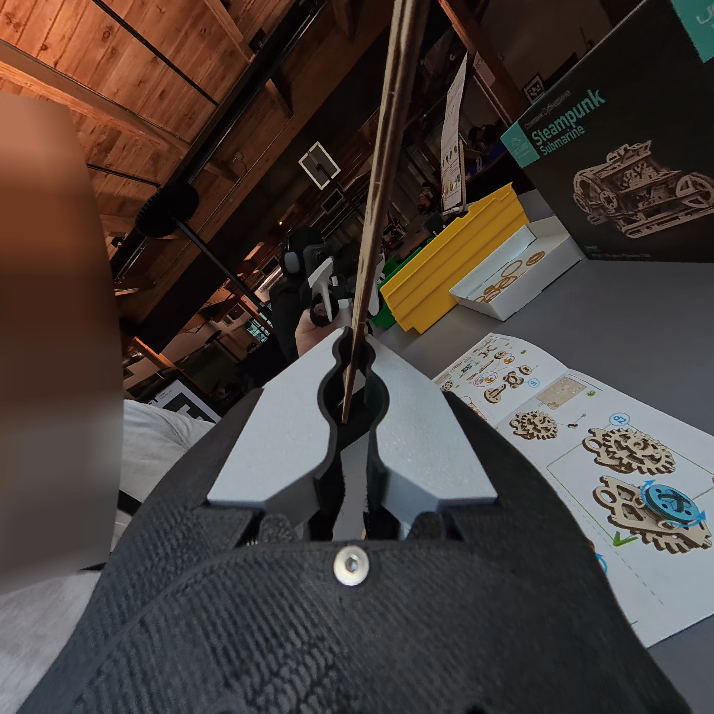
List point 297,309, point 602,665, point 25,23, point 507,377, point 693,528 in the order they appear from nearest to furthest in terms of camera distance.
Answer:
point 602,665 → point 693,528 → point 507,377 → point 297,309 → point 25,23

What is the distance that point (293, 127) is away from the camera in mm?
4471

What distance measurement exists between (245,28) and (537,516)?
4.723 metres

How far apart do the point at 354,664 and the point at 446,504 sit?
0.105 feet

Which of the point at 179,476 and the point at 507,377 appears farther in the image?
the point at 507,377

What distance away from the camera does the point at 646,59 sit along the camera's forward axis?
0.529 ft

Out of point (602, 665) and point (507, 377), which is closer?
point (602, 665)

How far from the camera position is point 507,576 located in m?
0.049

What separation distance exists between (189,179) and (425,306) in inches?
165.58

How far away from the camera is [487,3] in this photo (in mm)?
4505

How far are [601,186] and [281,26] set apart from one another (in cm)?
426.3

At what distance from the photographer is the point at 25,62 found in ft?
6.370

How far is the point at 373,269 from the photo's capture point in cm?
9.5

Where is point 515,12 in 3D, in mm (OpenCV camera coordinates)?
(2236, -4850, 4212)

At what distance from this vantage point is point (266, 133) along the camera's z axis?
4503 millimetres

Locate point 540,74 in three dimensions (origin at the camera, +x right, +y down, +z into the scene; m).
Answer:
(2.375, -3.653, 3.869)

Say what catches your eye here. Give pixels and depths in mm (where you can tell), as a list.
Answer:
- kit box [626,154]: 211 mm
- yellow bin [452,270]: 543 mm
- booklet [579,444]: 189 mm
- white tray [514,274]
- thin wooden parts sheet [380,185]: 72 mm

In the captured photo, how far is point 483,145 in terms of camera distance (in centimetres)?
400.4
